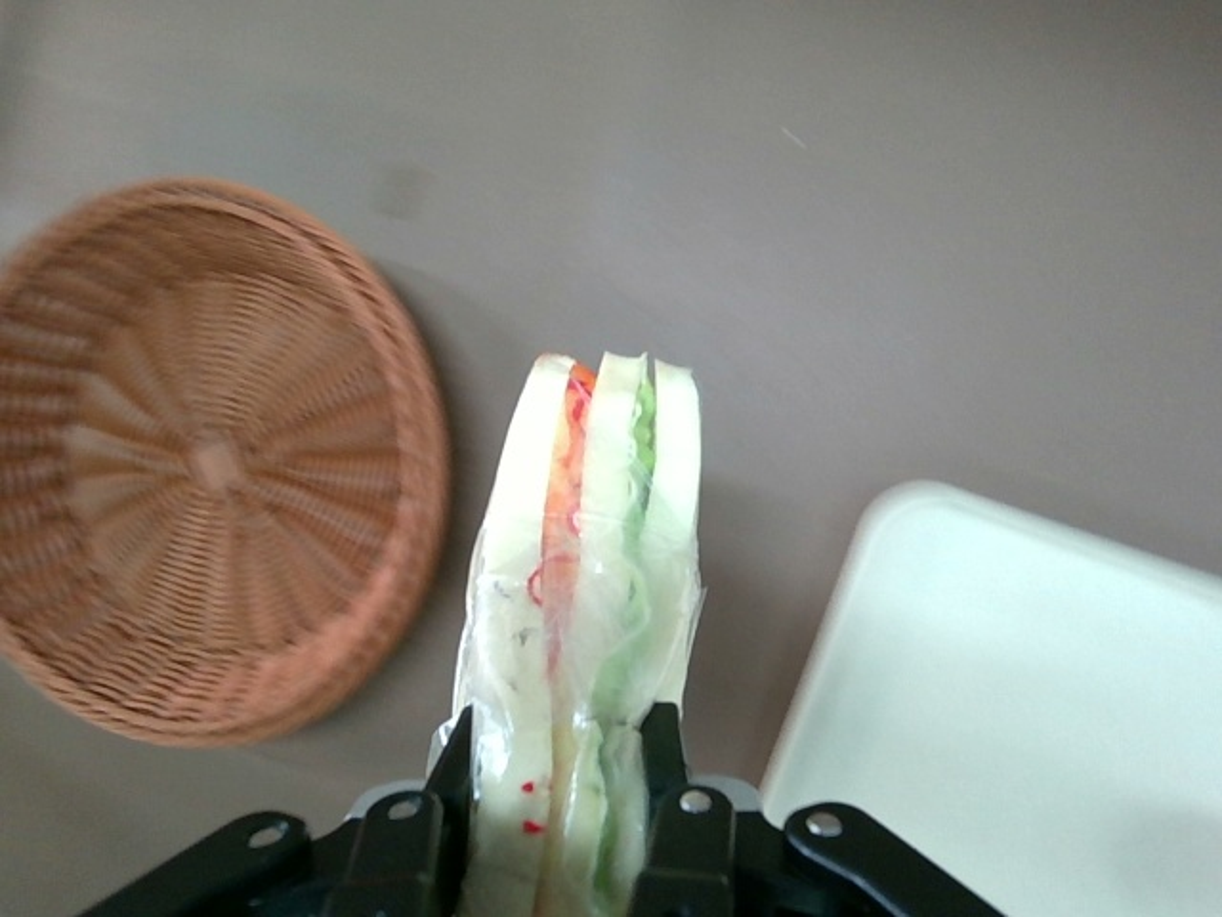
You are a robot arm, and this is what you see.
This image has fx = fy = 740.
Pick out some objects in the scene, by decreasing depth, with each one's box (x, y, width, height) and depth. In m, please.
brown wicker basket: [0, 180, 449, 565], 0.424 m
white plastic tray: [762, 483, 460, 434], 0.365 m

